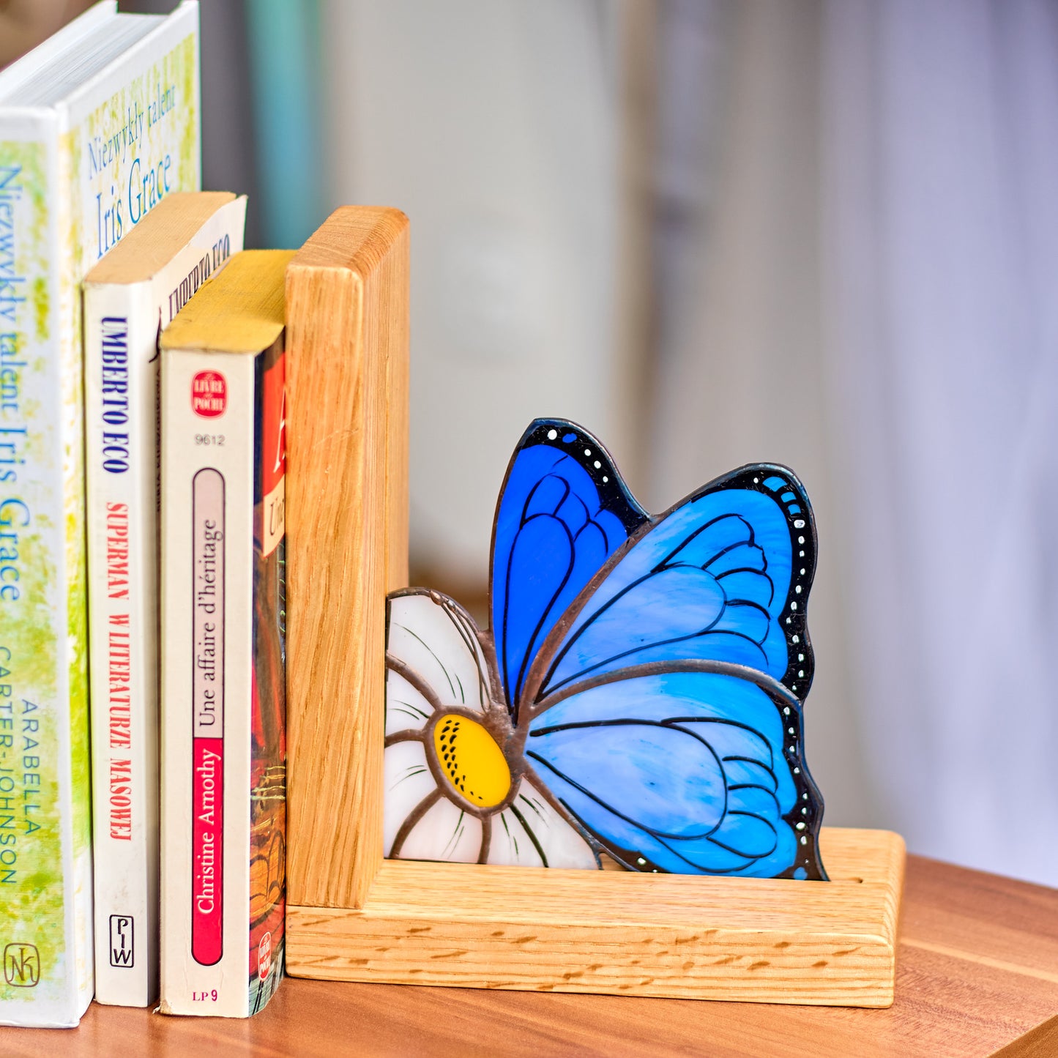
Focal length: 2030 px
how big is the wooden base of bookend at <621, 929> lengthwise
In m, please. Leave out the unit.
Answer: 0.154
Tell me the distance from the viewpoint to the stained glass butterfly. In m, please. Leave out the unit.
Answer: 0.525
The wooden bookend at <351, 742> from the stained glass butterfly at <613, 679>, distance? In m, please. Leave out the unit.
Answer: 0.070
